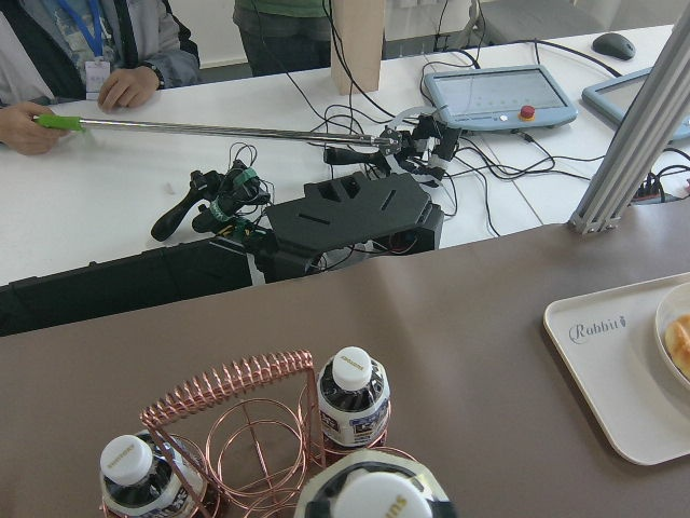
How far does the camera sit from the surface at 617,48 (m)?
1.303 m
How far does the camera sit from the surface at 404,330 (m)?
0.651 m
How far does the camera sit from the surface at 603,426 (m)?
0.572 m
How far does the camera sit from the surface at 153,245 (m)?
0.863 m
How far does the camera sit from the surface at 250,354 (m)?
0.626 m
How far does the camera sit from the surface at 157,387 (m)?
0.597 m
